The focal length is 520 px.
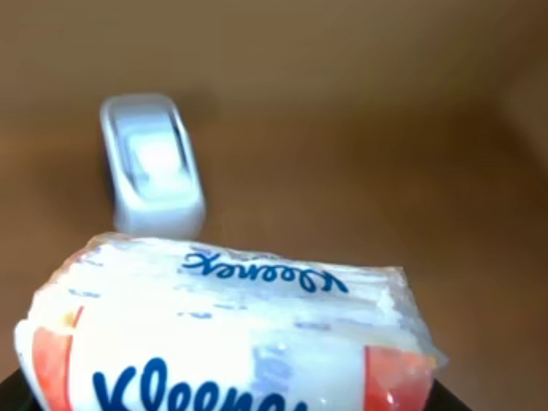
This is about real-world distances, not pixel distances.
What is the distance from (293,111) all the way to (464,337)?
368 millimetres

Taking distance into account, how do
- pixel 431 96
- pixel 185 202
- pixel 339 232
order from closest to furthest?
pixel 185 202 < pixel 339 232 < pixel 431 96

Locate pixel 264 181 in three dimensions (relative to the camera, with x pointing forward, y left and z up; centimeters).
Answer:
(65.3, 1.4, 3.1)

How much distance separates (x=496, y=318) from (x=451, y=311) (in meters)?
0.07

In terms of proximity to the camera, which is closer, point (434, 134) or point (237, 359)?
point (237, 359)

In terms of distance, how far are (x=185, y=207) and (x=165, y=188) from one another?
0.109ft

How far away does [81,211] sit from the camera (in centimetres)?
52.8

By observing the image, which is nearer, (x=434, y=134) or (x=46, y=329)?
(x=46, y=329)

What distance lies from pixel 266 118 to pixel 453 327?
358mm

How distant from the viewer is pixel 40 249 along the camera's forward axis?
48.8 cm

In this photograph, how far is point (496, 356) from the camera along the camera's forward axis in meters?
0.65

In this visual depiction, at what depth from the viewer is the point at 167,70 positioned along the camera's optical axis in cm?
61.8

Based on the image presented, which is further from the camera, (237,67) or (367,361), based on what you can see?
(237,67)

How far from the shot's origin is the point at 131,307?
0.07 metres

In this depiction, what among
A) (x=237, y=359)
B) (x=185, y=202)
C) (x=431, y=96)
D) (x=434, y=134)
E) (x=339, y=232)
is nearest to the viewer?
(x=237, y=359)

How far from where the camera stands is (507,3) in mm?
796

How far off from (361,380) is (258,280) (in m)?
0.02

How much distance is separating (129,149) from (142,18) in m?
0.15

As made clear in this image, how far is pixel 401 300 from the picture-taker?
82 mm

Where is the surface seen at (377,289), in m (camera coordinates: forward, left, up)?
(0.082, -0.016, -0.013)

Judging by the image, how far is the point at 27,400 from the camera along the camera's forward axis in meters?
0.07

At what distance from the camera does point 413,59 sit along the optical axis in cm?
82.3

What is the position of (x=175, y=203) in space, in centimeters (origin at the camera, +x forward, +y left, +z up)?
(52.7, 10.3, 0.2)
